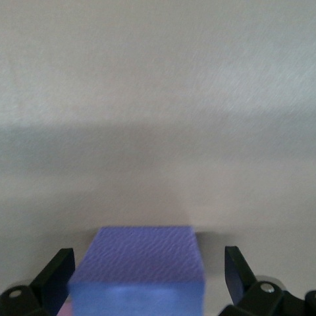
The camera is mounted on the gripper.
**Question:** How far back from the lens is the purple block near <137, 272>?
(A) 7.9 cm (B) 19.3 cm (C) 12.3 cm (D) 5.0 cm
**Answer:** C

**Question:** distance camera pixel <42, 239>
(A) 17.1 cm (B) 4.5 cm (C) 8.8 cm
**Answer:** A

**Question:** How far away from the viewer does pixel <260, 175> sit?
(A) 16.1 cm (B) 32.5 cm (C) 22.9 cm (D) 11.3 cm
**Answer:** A

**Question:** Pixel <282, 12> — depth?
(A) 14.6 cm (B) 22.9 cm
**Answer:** A

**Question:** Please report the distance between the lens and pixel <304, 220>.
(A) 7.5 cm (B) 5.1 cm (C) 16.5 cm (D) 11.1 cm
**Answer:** C

